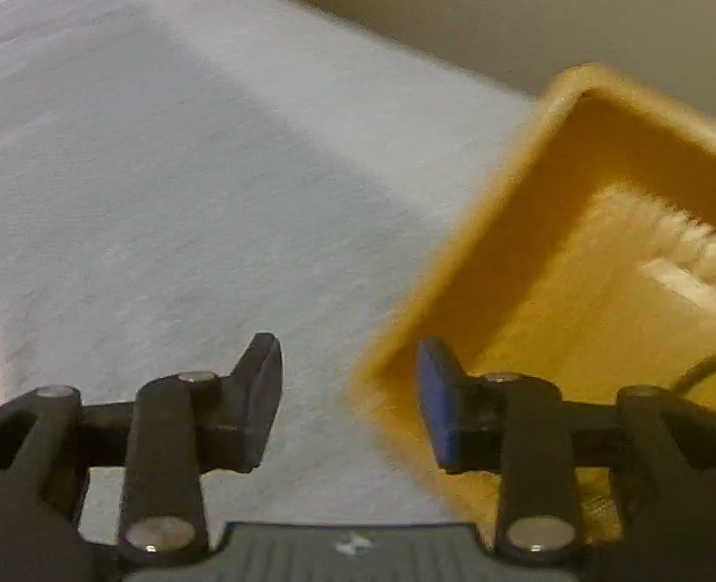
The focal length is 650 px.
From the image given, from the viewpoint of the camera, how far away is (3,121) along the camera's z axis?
0.646 m

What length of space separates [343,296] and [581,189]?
165 mm

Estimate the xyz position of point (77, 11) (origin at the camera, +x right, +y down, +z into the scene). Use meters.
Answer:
(-0.431, -0.412, 0.854)

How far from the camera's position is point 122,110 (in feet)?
2.069

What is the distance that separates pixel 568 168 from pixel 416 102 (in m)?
0.294

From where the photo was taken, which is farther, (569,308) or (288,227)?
(288,227)

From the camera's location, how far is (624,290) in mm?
329

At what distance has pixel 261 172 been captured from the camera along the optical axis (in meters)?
0.529

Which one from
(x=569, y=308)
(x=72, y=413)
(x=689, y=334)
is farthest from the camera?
(x=569, y=308)

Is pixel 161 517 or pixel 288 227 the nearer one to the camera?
pixel 161 517

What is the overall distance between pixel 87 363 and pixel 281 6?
2.002ft

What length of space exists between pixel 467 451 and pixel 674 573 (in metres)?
0.046

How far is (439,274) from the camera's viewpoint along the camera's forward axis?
1.046 feet

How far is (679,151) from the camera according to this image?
288 millimetres

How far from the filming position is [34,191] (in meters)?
0.543

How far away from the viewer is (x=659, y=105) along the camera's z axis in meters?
0.281

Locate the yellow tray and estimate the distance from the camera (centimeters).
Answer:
(544,198), 32.9 centimeters

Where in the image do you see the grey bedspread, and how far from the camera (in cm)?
[109, 198], 52.4 cm

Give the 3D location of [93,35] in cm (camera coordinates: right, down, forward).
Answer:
(-36.5, -34.0, 78.4)
